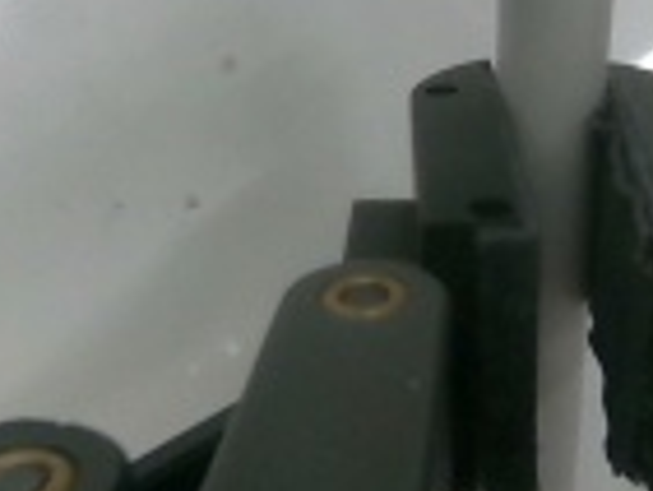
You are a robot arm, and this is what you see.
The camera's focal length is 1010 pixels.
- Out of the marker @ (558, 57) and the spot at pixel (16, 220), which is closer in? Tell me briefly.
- I'd say the marker @ (558, 57).
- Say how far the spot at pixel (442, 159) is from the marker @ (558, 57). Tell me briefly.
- I'd say 0.6 in.
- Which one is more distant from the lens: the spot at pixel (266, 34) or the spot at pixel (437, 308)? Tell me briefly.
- The farther one is the spot at pixel (266, 34).
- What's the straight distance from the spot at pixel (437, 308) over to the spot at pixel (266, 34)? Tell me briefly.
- That's roughly 2.3 in.
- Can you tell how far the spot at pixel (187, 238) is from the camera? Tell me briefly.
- That's 5.0 in.
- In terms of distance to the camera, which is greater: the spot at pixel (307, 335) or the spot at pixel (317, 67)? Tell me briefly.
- I'd go with the spot at pixel (317, 67).
